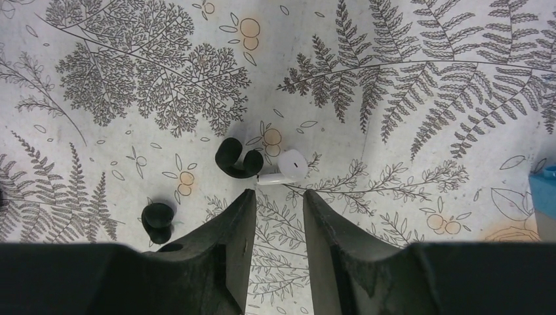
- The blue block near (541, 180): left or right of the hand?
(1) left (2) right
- 2
